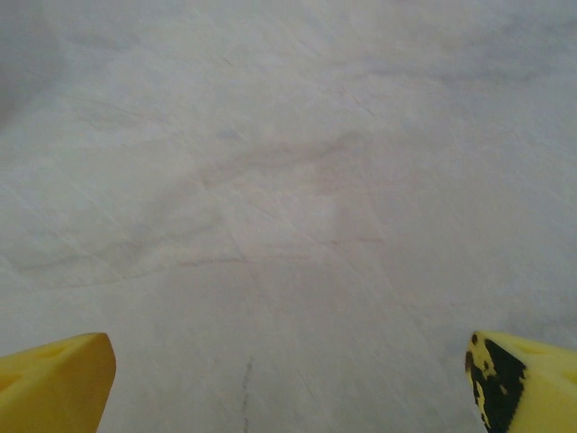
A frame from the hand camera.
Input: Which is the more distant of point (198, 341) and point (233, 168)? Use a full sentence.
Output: Comparing point (233, 168) and point (198, 341), the more distant object is point (233, 168).
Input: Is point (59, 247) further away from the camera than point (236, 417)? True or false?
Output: true
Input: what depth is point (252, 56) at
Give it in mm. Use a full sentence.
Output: From the lens, point (252, 56) is about 232 mm away.
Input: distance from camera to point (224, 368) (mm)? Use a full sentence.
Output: Point (224, 368) is at a depth of 143 mm.
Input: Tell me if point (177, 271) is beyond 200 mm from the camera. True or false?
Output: false
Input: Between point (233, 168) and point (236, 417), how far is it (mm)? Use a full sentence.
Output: The estimated distance from point (233, 168) to point (236, 417) is 117 mm.
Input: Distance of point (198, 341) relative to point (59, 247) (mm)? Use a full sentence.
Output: The segment joining point (59, 247) and point (198, 341) has a length of 78 mm.
